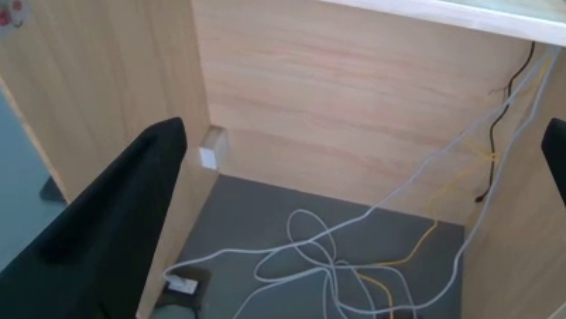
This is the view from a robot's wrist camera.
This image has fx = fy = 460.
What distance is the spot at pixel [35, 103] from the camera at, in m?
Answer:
0.628
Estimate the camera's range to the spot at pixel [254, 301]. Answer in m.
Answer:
1.120
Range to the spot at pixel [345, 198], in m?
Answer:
1.258
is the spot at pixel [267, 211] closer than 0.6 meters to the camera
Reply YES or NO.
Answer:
NO
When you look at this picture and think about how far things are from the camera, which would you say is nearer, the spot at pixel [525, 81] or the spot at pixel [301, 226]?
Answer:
spot at pixel [525, 81]
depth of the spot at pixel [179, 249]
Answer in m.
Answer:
1.189
